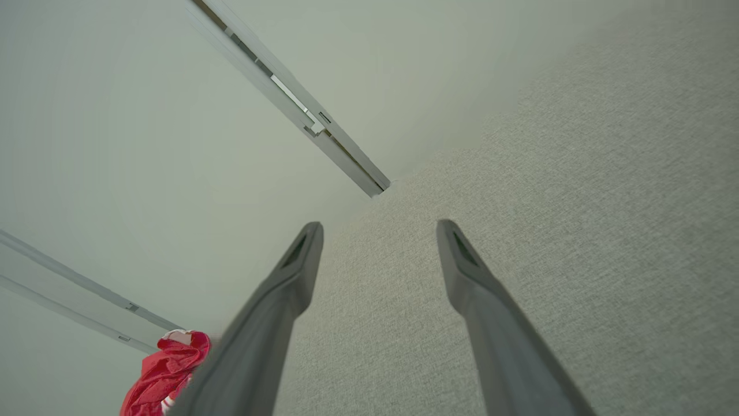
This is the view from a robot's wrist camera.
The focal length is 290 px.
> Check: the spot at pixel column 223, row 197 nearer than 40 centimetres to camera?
no
